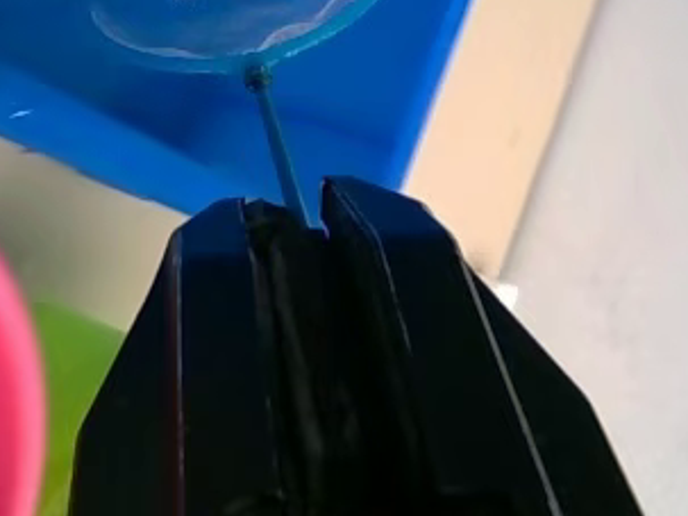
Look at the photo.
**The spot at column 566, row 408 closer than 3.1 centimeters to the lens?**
no

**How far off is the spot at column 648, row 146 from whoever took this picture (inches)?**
25.8 inches

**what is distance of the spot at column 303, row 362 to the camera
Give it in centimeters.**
6.8 centimeters

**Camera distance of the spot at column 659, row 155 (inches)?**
25.7 inches

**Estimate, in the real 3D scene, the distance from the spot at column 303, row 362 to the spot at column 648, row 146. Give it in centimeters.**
63.1 centimeters

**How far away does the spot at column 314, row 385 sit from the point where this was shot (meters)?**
0.067 meters

